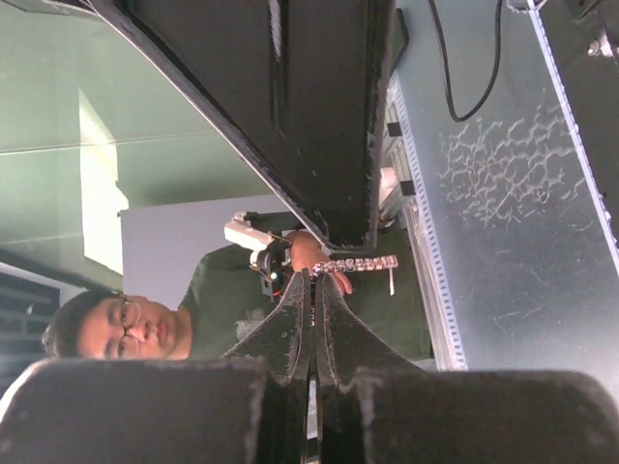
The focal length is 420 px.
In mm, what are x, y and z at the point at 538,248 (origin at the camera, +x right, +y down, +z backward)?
(255, 19, -457)

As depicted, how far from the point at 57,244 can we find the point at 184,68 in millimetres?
2636

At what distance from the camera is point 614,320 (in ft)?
1.210

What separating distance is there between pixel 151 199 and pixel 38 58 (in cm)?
86.1

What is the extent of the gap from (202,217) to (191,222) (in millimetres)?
56

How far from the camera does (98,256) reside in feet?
8.276

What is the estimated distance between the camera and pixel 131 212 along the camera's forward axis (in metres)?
2.075

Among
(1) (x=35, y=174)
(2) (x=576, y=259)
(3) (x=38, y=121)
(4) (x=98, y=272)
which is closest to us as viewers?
(2) (x=576, y=259)

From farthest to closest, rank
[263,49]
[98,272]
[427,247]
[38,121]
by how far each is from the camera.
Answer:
[98,272] → [38,121] → [427,247] → [263,49]

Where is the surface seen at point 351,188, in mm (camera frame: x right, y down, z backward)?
(10, -10, -101)

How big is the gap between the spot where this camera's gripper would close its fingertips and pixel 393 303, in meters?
0.852

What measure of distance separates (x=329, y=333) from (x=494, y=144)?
1.637ft

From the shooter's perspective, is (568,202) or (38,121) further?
(38,121)

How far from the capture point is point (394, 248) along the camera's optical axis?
37.53 inches

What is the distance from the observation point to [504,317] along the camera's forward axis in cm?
53.7

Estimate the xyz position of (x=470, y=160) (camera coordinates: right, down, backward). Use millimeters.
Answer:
(223, -98, -571)

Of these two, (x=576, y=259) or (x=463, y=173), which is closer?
(x=576, y=259)

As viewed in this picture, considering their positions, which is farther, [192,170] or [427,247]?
[192,170]

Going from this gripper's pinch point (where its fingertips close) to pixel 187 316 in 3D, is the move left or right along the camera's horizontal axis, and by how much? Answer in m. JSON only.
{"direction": "left", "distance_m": 0.296}

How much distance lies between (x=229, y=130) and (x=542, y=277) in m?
0.463

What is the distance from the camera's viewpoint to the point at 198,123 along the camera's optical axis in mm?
1615

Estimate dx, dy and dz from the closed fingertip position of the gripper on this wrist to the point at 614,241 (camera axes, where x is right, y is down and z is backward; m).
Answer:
(0.268, -0.009, -0.210)

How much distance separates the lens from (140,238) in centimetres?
204.1

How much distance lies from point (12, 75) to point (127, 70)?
355 millimetres

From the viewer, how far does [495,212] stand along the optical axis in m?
0.528

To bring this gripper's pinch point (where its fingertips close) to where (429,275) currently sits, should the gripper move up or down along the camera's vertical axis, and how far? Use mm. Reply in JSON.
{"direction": "down", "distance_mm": 61}

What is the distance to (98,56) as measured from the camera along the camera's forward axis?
1296 millimetres
